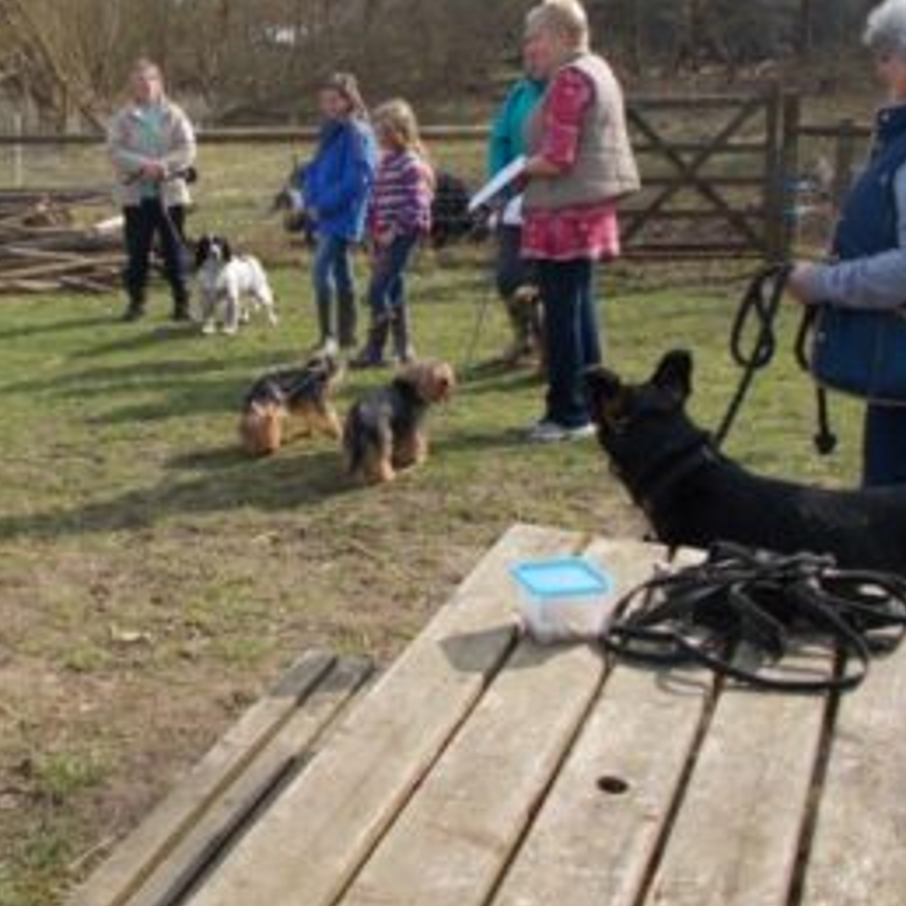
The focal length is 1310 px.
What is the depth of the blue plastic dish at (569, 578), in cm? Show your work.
Endpoints: (513, 580), (609, 573)
True size ≈ 17.2 cm
Size in the image = √((609 − 513)² + (580 − 573)²) = 96 px
Depth = focal length × true size / size in the image = 1310 × 17.2 / 96 = 234.7 cm
